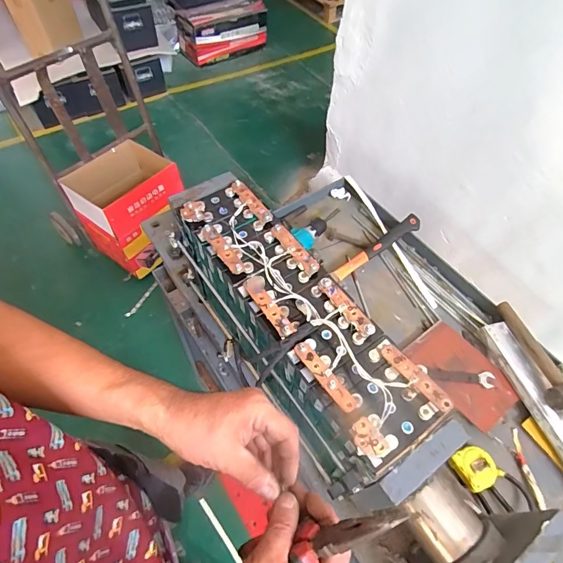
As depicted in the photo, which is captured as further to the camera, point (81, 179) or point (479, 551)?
point (81, 179)

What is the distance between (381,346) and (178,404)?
0.281 m

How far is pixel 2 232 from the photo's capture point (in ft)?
6.690

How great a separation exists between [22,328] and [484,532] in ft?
1.860

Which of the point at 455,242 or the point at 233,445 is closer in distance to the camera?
the point at 233,445

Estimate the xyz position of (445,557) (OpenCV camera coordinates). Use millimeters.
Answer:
(203, 341, 477)

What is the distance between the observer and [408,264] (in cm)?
98.4

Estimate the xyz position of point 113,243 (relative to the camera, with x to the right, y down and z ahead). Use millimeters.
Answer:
(-674, -153, 1546)

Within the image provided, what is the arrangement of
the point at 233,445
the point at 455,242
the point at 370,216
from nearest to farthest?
the point at 233,445 < the point at 370,216 < the point at 455,242

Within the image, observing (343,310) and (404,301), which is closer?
(343,310)

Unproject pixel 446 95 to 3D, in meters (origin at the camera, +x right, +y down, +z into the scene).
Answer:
(0.591, -0.665, 1.381)

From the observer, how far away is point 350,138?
175.7 cm

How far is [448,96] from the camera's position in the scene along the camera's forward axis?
137.6cm

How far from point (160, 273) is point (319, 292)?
0.475 meters

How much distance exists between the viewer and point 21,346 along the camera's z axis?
0.334 meters

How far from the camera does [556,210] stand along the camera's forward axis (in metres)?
1.121

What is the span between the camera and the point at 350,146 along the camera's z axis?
5.823 ft

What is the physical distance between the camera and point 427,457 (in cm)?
46.5

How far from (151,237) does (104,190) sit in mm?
1024

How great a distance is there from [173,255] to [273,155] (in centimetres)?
187.7

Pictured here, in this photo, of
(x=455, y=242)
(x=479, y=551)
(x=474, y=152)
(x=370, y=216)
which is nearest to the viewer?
(x=479, y=551)

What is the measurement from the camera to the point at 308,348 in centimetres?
51.5

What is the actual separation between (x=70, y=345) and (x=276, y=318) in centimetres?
26.3
